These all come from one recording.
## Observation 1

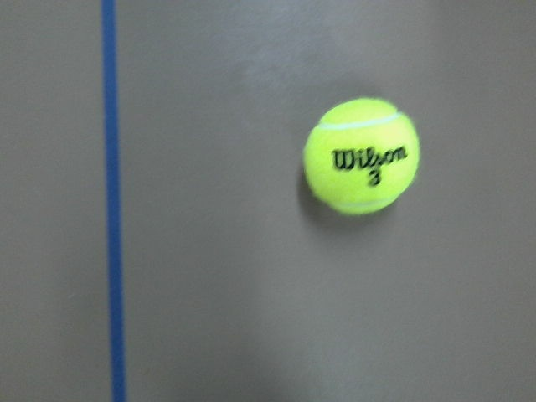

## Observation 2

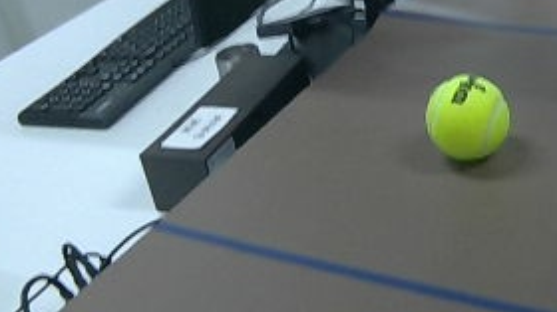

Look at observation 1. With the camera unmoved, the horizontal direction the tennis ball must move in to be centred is left.
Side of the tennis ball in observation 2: right.
